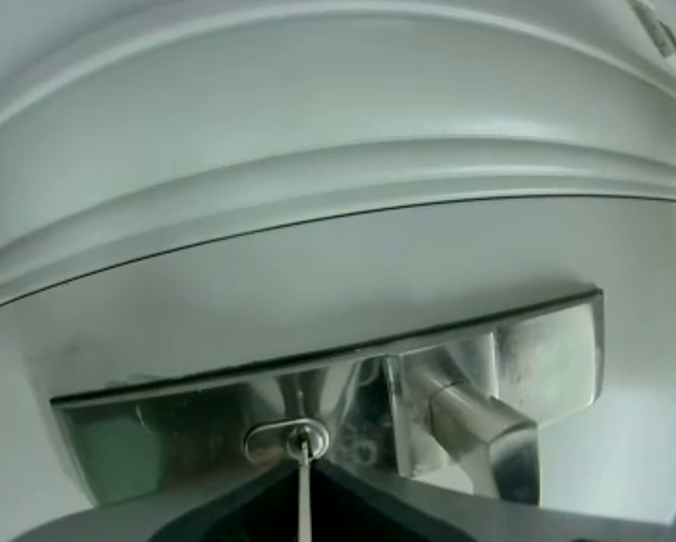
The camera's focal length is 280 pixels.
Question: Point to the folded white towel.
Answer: Folded white towel not visible

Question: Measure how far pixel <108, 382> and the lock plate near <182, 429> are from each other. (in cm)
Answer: 4.6 centimeters

